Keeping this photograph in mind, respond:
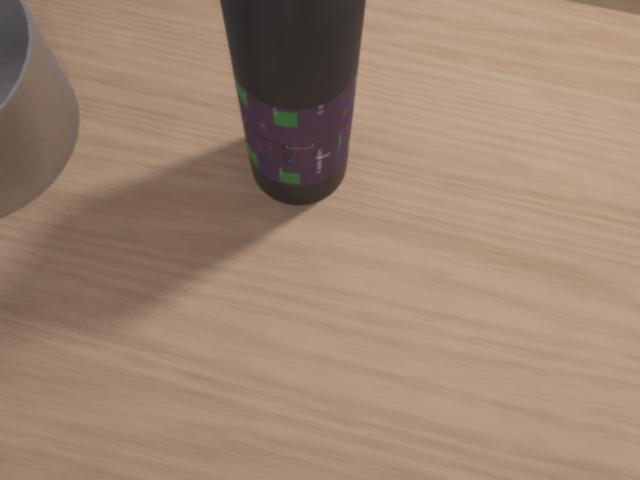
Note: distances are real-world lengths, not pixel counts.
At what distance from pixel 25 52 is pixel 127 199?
19.1 cm

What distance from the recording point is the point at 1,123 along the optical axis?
0.47 m

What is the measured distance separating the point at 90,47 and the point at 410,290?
1.280 feet

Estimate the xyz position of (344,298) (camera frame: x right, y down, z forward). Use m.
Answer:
(0.021, 0.049, 0.534)

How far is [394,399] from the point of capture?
505 millimetres

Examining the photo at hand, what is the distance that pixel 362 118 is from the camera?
59.8 centimetres

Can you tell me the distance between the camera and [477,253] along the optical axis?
1.807 ft

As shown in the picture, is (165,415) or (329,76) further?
(165,415)

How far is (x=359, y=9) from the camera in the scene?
0.36 m

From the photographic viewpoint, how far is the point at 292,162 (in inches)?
19.25

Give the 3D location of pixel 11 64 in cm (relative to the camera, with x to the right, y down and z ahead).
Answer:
(-29.6, -16.9, 60.9)

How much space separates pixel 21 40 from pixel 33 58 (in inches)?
5.49

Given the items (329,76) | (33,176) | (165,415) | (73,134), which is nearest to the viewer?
(329,76)

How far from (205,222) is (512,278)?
27.0 centimetres

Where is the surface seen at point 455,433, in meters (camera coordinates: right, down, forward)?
(0.106, 0.152, 0.496)

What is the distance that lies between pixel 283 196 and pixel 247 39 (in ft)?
0.66

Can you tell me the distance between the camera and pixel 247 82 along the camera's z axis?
0.41 meters

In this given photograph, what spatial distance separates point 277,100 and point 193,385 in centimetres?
23.9

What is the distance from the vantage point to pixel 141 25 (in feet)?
2.08

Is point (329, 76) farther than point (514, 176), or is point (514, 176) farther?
point (514, 176)

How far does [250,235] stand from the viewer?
55.4 cm

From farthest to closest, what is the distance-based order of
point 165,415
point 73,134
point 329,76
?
point 73,134 → point 165,415 → point 329,76
